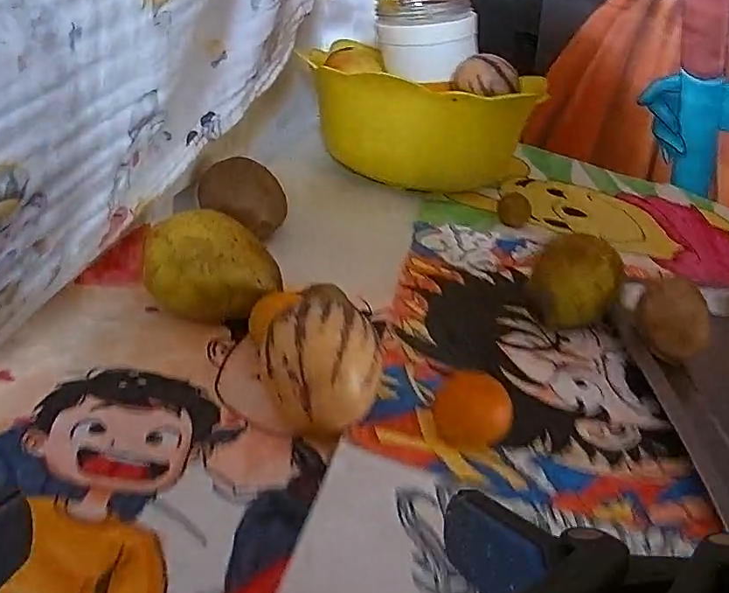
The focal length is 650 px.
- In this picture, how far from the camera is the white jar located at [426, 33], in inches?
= 18.3
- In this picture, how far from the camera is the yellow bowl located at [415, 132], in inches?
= 18.7
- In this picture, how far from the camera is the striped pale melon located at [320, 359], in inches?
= 9.3
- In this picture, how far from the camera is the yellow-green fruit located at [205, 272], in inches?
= 11.6
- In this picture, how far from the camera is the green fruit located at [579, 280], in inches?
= 13.5
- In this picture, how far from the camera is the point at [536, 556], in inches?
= 4.0
